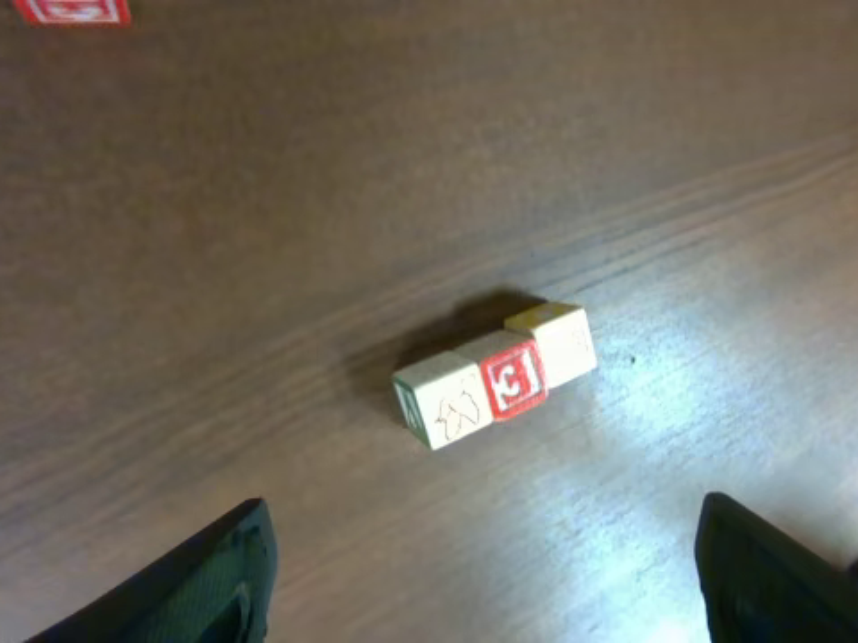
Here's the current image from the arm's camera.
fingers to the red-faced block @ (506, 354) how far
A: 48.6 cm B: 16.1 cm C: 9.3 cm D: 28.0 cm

B

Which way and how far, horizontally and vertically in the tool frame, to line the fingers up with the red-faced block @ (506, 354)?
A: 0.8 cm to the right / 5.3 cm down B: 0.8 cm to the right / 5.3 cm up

A

